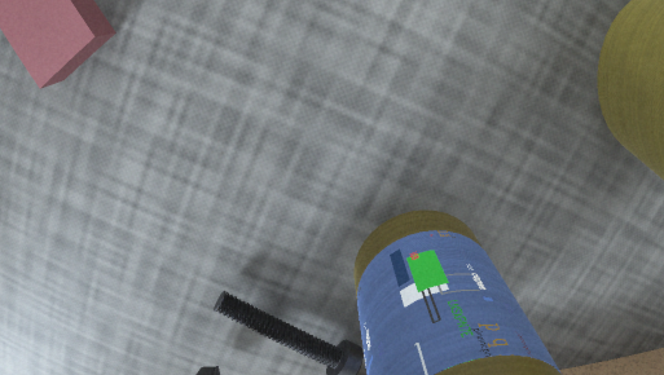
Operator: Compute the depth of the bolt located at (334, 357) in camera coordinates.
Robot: 160 millimetres from the camera.
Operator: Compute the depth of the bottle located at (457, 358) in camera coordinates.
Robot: 88 millimetres from the camera.
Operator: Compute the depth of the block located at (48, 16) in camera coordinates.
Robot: 112 millimetres from the camera.
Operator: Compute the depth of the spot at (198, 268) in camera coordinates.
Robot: 158 millimetres from the camera.
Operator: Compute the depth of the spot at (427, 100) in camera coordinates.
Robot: 139 millimetres from the camera.
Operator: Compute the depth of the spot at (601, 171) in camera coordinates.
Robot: 149 millimetres from the camera.
